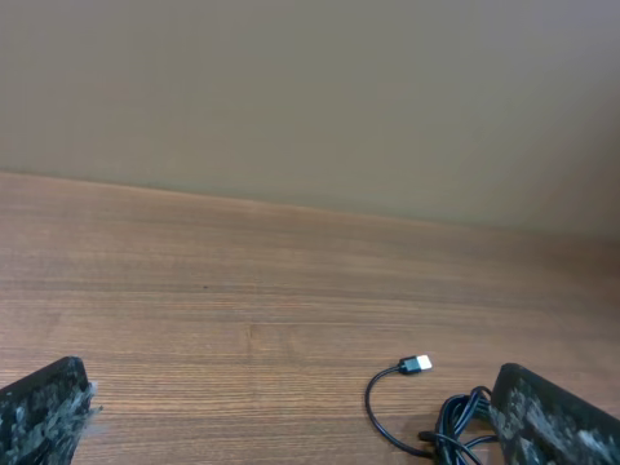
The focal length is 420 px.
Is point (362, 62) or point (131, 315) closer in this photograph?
point (131, 315)

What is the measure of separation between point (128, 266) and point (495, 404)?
0.40m

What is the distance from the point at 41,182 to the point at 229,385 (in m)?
0.41

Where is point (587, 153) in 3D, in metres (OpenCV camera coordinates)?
(0.478, -0.137, 0.734)

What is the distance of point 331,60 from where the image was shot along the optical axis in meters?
0.57

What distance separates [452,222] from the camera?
2.472 feet

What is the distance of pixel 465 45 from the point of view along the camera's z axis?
0.60 metres

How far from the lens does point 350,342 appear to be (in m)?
0.40

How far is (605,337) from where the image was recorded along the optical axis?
51.6 cm

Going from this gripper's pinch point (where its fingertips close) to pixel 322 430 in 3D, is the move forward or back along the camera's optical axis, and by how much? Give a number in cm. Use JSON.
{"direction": "forward", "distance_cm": 21.4}

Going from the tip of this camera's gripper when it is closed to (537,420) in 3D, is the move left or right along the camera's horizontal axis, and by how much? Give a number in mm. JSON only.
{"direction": "right", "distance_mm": 47}

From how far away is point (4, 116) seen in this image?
1.720 ft

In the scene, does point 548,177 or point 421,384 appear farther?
point 548,177

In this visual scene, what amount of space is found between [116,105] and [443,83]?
462 millimetres

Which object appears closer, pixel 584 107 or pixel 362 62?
pixel 362 62

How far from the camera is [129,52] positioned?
20.43 inches

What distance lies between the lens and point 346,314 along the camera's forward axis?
442 millimetres

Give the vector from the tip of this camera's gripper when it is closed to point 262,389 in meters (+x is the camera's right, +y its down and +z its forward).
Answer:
(-0.033, 0.090, 0.234)

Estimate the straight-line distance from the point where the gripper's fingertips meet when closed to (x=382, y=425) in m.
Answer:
0.27

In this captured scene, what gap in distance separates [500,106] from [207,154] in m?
0.46

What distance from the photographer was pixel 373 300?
18.69 inches

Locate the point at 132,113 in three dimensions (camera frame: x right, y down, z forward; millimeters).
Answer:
(-240, -161, 555)

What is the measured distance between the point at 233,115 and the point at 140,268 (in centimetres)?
26.2

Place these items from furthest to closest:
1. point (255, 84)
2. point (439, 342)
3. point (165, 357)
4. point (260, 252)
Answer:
1. point (255, 84)
2. point (260, 252)
3. point (439, 342)
4. point (165, 357)

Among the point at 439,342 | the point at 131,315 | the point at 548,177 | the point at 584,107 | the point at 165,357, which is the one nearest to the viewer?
the point at 165,357

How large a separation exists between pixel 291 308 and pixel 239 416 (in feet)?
0.47

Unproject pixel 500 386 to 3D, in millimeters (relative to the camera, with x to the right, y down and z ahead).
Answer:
(43, 35, 94)
